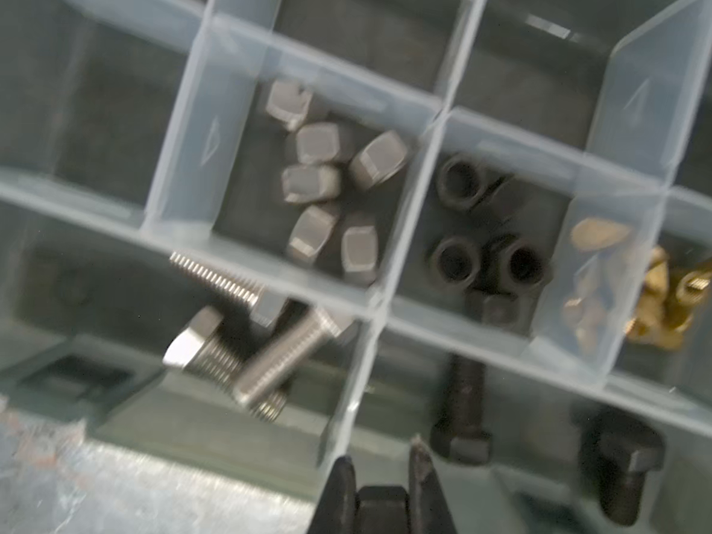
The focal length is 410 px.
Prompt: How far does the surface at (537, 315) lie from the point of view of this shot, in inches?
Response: Depth: 7.1 inches.

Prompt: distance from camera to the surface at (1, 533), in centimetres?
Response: It's about 18.9 centimetres away.

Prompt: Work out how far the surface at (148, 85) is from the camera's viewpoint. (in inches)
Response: Approximately 6.7 inches.

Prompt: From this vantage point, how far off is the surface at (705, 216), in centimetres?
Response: About 13.8 centimetres.

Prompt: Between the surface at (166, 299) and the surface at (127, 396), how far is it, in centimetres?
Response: Approximately 4.3 centimetres.

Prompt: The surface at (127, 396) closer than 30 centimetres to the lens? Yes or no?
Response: yes

